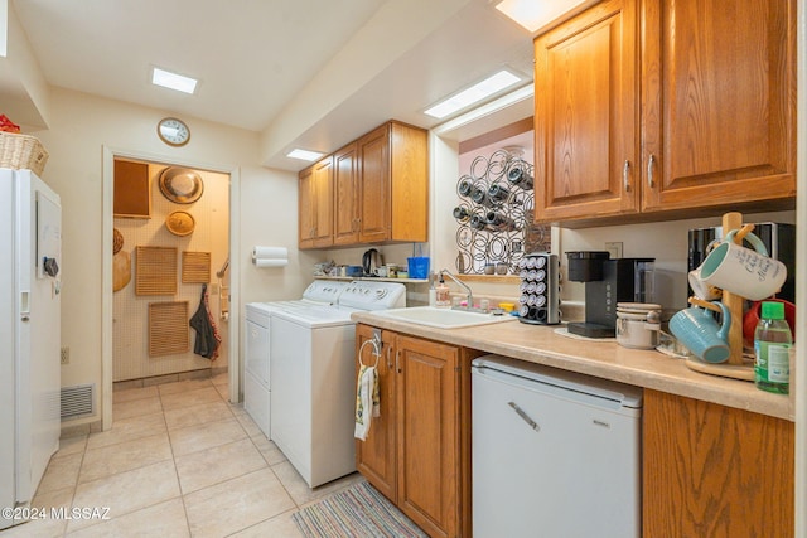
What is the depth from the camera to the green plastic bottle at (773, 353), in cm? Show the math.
Edge pixels: (776, 301), (769, 392)
True size across the view ≈ 19.7 cm
Apparent size = √((776 - 769)² + (392 - 301)²) = 91 px
Focal length ≈ 350 px
Depth = focal length × true size / apparent size = 350 × 19.7 / 91 = 75.8 cm
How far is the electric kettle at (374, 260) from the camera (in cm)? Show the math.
Edge pixels: (373, 247), (373, 276)
True size across the view ≈ 24.3 cm
Apparent size = 276 - 247 = 29 px
Depth = focal length × true size / apparent size = 350 × 24.3 / 29 = 293.3 cm
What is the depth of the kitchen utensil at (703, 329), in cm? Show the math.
Edge pixels: (668, 328), (730, 328)
True size across the view ≈ 16.0 cm
Apparent size = 730 - 668 = 62 px
Depth = focal length × true size / apparent size = 350 × 16.0 / 62 = 90.3 cm
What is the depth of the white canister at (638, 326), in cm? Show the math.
Edge pixels: (638, 303), (638, 349)
True size across the view ≈ 15.2 cm
Apparent size = 349 - 303 = 46 px
Depth = focal length × true size / apparent size = 350 × 15.2 / 46 = 115.7 cm
